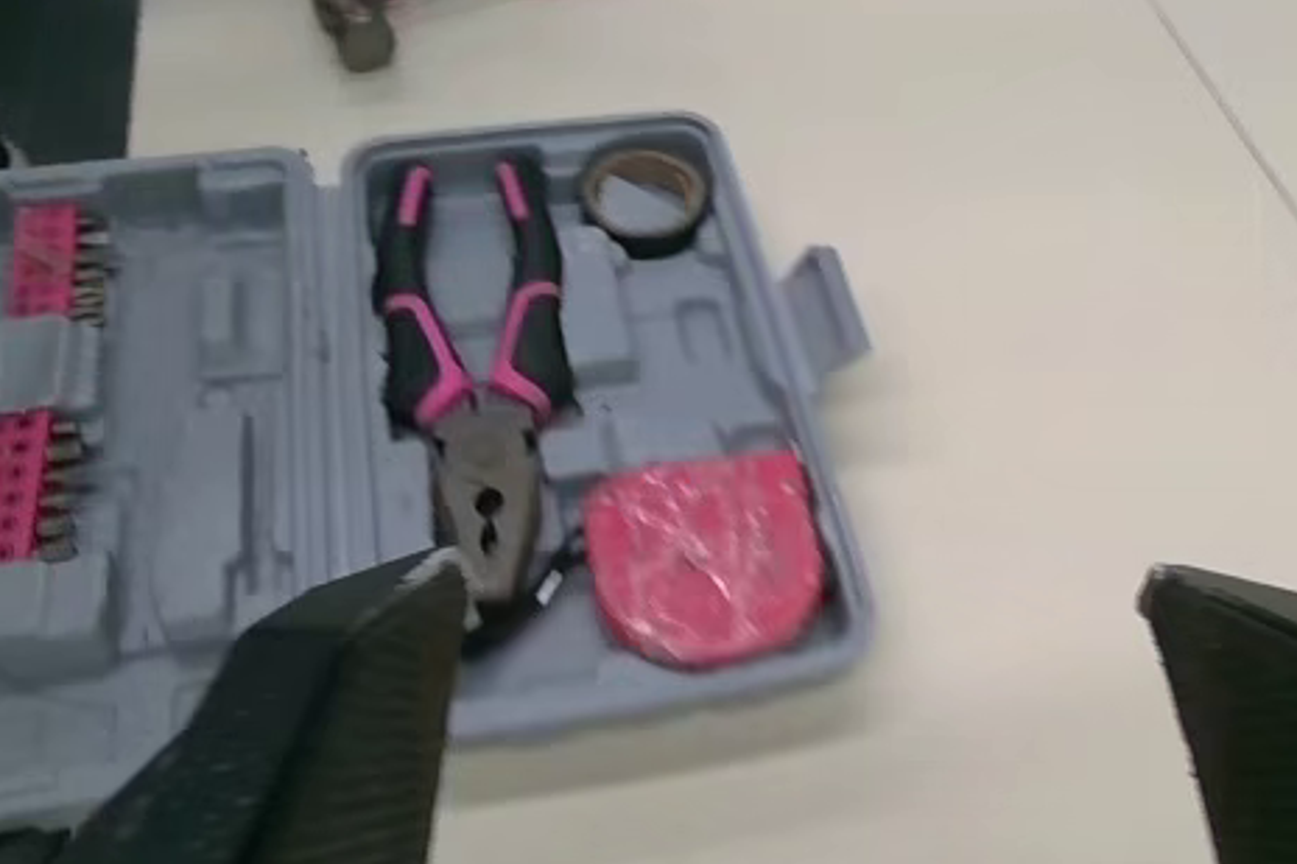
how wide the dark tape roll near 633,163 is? 41 mm.
